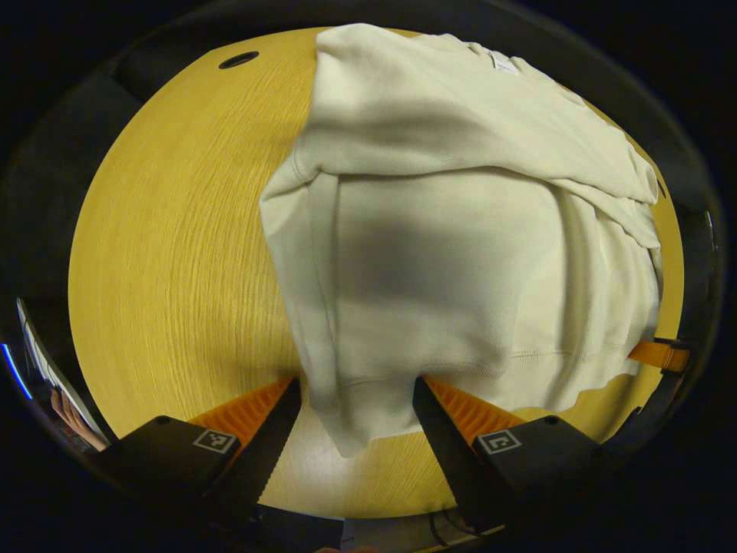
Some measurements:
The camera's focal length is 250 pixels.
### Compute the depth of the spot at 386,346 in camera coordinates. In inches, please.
I'd say 5.5 inches.

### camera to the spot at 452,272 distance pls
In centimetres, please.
Looks like 14.1 centimetres.

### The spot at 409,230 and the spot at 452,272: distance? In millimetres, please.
About 38 millimetres, straight-line.

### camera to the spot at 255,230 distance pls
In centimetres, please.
It's 14.1 centimetres away.

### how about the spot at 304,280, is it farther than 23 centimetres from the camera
No.

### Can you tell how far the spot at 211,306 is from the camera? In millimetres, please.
I'd say 138 millimetres.

